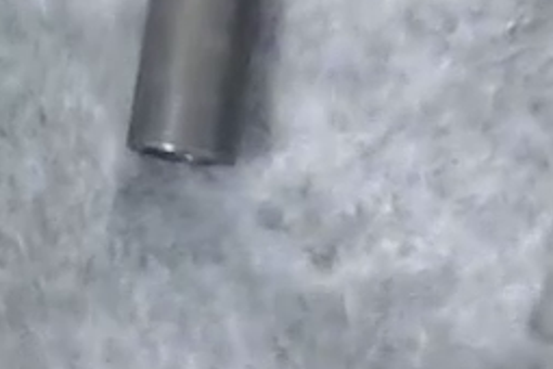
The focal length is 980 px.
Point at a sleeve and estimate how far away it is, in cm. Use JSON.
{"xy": [200, 42], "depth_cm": 15.8}
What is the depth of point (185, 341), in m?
0.172
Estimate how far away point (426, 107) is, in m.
0.170
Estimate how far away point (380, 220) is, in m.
0.171
